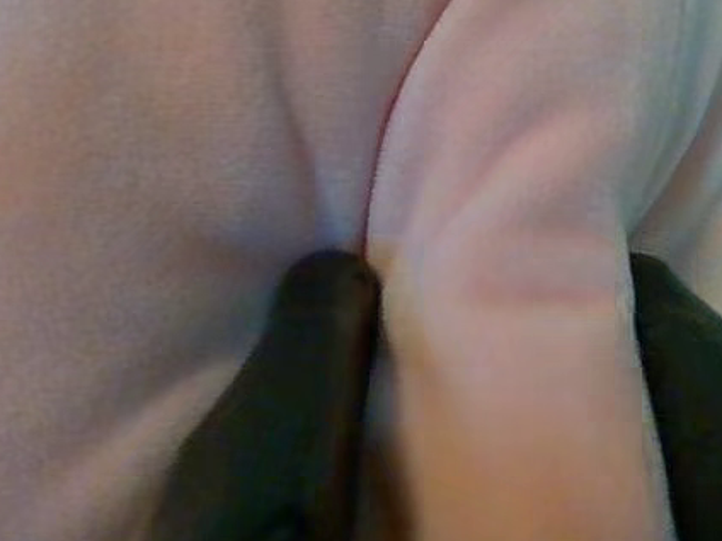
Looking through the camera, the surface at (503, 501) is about 0.07 meters away.
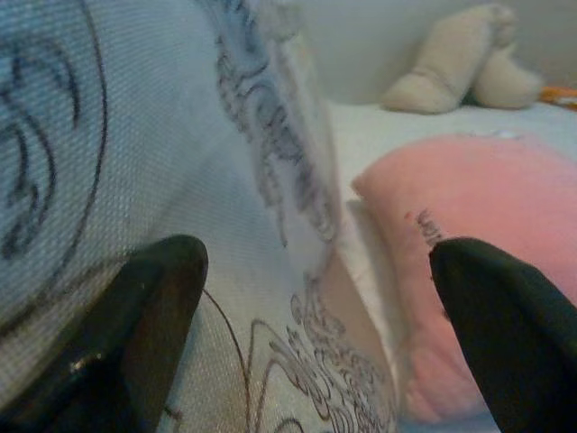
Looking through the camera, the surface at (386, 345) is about 0.38 meters away.
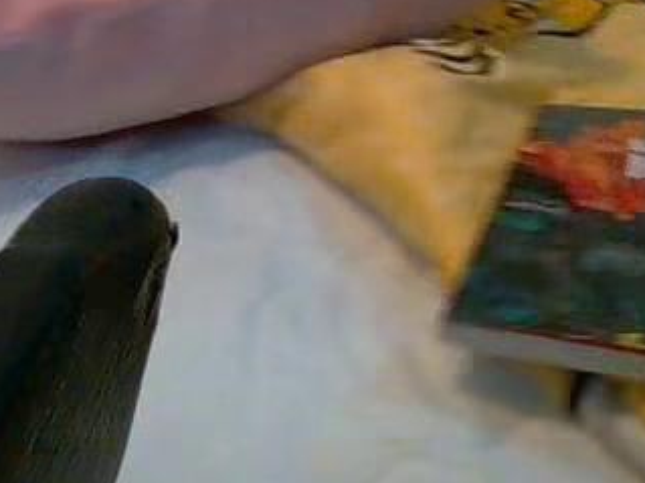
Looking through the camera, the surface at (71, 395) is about 0.07 meters away.
